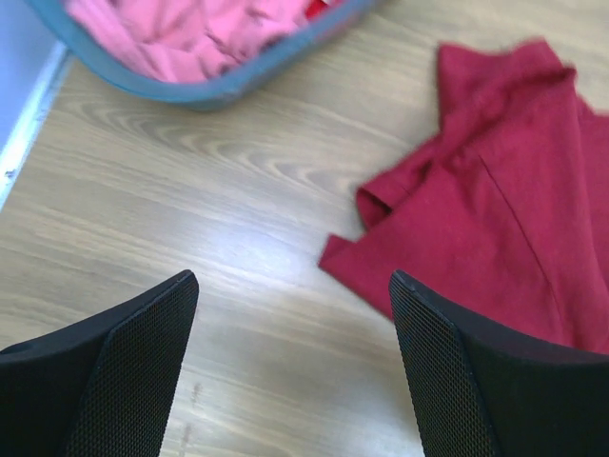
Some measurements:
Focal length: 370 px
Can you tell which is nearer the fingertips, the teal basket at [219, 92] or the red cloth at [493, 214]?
teal basket
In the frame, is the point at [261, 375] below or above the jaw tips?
below
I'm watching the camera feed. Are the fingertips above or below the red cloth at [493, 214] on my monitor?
below
